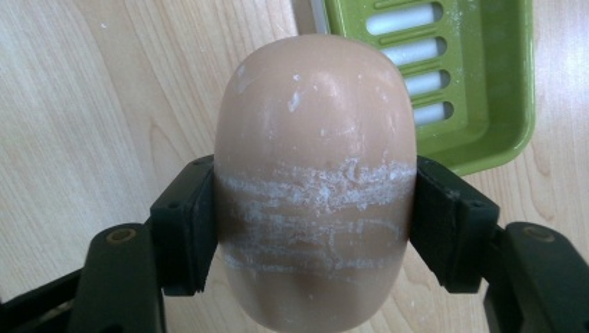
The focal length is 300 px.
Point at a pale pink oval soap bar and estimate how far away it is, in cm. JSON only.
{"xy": [316, 156], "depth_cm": 6.3}
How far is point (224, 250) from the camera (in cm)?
7.8
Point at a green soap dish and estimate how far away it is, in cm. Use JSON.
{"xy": [454, 42], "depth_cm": 15.7}
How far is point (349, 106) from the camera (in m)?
0.064
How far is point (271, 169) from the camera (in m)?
0.065
